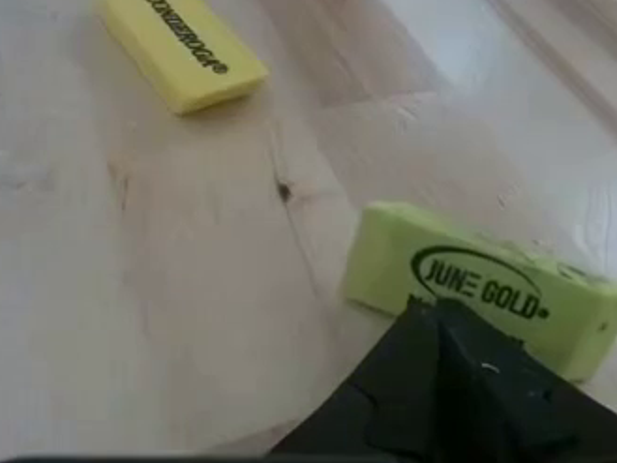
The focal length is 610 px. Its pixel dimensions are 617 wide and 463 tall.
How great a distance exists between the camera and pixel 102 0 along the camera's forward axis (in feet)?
0.464

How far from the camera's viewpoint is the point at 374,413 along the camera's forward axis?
0.065 meters

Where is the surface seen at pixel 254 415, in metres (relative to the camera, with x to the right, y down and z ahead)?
(-0.008, 0.027, 0.091)

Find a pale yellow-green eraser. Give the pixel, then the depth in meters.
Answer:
(492, 287), 0.098 meters

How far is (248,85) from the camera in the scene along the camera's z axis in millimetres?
130

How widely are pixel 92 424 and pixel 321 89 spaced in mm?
86

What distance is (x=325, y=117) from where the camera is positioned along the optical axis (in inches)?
5.31

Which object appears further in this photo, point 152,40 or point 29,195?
point 152,40

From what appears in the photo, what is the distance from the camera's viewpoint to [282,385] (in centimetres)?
9.5

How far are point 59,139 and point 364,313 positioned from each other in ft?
0.222

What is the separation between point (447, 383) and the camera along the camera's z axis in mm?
87

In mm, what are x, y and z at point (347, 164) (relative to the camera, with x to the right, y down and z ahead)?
(8, -14, 126)

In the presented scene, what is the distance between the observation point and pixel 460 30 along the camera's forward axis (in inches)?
6.44

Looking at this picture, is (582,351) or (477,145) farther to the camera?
(477,145)

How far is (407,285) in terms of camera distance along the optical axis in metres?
0.103

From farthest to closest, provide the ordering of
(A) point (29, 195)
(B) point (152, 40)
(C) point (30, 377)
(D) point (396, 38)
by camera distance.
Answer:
(D) point (396, 38) > (B) point (152, 40) > (A) point (29, 195) > (C) point (30, 377)

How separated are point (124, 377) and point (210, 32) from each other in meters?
0.079

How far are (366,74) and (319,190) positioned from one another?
0.135ft
